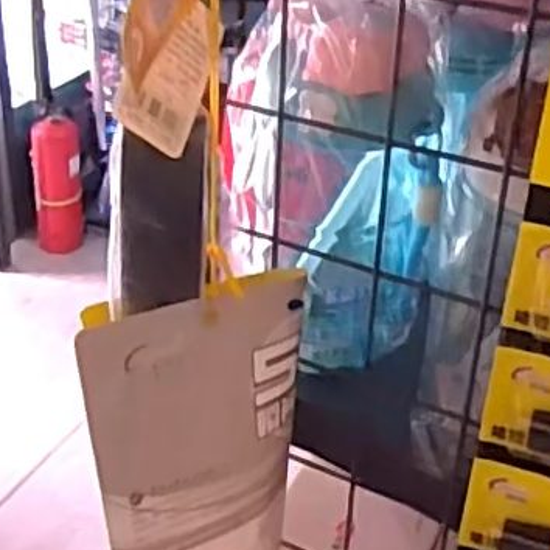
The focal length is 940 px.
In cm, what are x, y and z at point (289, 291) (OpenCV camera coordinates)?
(0.7, 0.7, 43.8)

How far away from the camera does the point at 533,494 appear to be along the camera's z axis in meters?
0.36

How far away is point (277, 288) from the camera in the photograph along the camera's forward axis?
1.431 ft

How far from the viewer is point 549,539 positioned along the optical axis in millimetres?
357

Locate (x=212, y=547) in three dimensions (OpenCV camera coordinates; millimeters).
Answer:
(-29, 124, 446)

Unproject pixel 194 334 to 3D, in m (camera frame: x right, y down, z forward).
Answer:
(-0.036, 0.026, 0.426)

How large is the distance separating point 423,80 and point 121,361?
18.6 centimetres

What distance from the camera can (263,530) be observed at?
46.5 centimetres

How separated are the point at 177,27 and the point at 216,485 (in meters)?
0.21

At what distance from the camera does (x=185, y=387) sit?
42.7 cm

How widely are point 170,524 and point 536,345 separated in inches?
7.44

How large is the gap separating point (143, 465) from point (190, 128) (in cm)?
15.2

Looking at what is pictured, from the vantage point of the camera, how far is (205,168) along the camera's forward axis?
39.6 cm

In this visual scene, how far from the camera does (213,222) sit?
0.41 meters

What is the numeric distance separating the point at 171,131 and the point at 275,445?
0.542 ft

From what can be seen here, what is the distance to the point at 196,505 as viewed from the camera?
0.44 meters

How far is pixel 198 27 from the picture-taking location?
0.38 meters

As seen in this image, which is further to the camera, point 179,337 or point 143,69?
point 179,337
